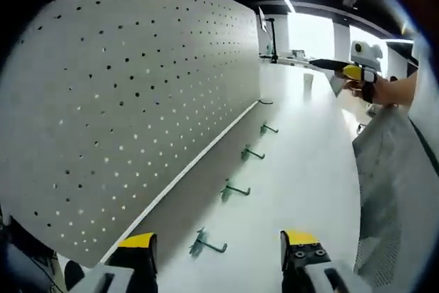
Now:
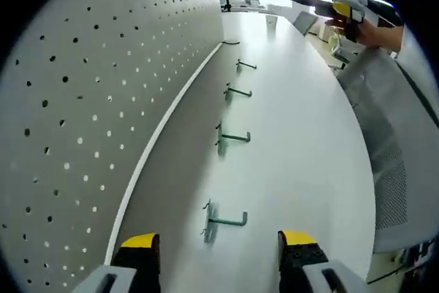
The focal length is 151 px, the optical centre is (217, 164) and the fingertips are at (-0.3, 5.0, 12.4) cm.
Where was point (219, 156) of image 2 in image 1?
[222, 201]
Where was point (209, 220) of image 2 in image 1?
[198, 240]
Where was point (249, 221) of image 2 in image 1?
[228, 251]
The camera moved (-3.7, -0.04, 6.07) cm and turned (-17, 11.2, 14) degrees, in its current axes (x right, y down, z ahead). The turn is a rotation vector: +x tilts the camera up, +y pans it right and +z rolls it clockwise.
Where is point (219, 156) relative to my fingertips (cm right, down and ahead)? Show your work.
Match in image 1: (222, 201)
Lens distortion: small
With the camera's turn undone = (222, 201) rotated by (17, -11.2, -14) degrees = (196, 157)
Shift in x = 196 − 219 = -23 px
Pixels from centre = 196 − 217 = -21 px
Depth = (focal length × move right − pixels from centre × move ahead) ÷ shift = (151 × (-3.7) − (-21) × 6.07) ÷ (-23) = (-558.7 − (-127.47)) ÷ (-23) = -431.23 ÷ (-23) = 18.7 cm
Right of the camera = (x − centre x) × depth ÷ focal length = (219 − 217) × 18.7 ÷ 151 = 0.2 cm
Down from the camera = (y − centre y) × depth ÷ focal length = (156 − 164) × 18.7 ÷ 151 = -1.0 cm
Offset = (right, down, depth) − fingertips = (0.2, -1.0, 18.7) − (-0.3, 5.0, 12.4) = (0.5, -6.0, 6.3) cm
Between the fingers? no
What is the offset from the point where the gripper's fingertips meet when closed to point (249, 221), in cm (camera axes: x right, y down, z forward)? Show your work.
Match in image 1: (228, 251)
Lens distortion: large, but it mostly cancels out here
With the camera's turn undone = (228, 251) rotated by (17, -11.2, -14) degrees = (212, 198)
Shift in x = 212 − 249 = -37 px
Pixels from centre = 212 − 217 = -5 px
Depth = (focal length × move right − pixels from centre × move ahead) ÷ shift = (151 × (-3.7) − (-5) × 6.07) ÷ (-37) = (-558.7 − (-30.35)) ÷ (-37) = -528.35 ÷ (-37) = 14.3 cm
Right of the camera ≈ 3.3 cm
Down from the camera ≈ 5.8 cm
Offset = (right, down, depth) − fingertips = (3.3, 5.8, 14.3) − (-0.3, 5.0, 12.4) = (3.6, 0.8, 1.9) cm
Between the fingers? no
